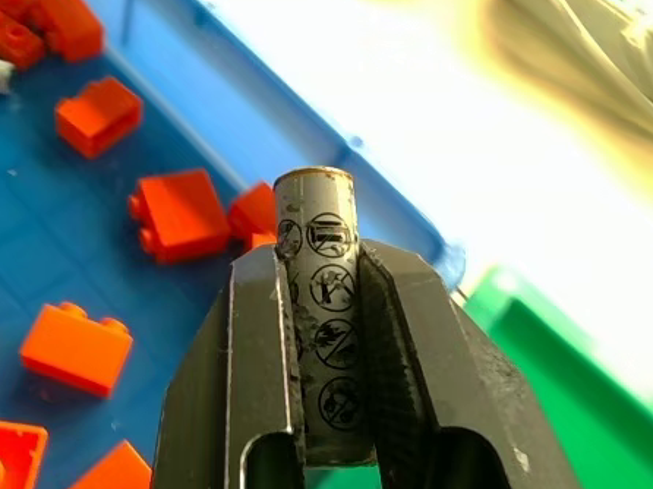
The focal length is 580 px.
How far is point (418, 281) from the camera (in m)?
0.078
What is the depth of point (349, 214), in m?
0.097
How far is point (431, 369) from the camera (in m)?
0.063
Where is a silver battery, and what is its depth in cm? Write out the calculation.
Location: (316, 220)
Edges: (312, 167), (332, 463)
Size in the image = sqrt((332 - 312)**2 + (463 - 167)**2) = 297 px
Physical size ~ 4.8 cm
Depth = focal length * physical size / size in the image = 580 * 4.8 / 297 = 9.4 cm
